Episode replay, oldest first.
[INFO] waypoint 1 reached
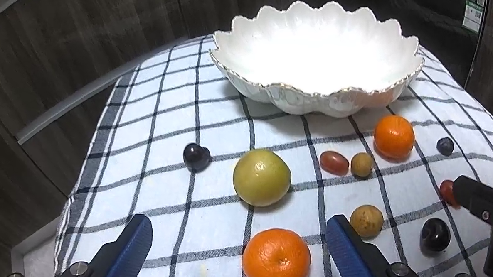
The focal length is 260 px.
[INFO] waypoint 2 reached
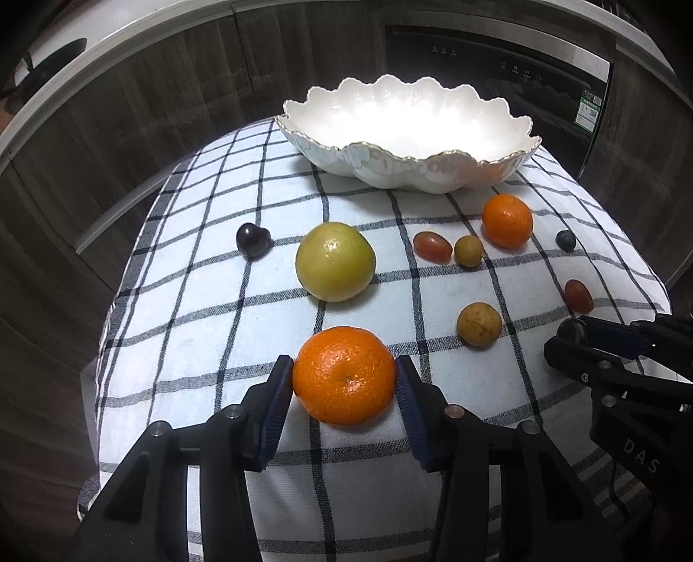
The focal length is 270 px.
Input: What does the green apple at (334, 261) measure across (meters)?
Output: ~0.045 m
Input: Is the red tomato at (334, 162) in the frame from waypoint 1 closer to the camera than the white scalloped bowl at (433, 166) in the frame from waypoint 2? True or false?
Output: False
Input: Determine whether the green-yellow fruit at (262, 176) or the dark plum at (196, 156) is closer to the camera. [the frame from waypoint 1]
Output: The green-yellow fruit
